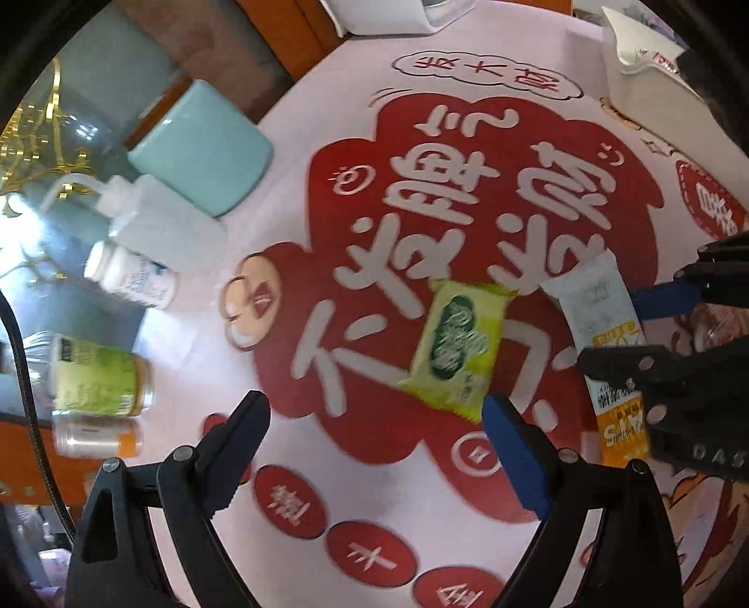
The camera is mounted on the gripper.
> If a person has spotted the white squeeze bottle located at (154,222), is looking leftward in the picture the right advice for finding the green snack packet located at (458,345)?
no
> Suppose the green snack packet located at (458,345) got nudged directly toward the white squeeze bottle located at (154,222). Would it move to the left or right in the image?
left
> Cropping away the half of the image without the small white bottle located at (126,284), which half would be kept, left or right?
left
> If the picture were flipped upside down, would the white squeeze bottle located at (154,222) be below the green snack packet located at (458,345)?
yes
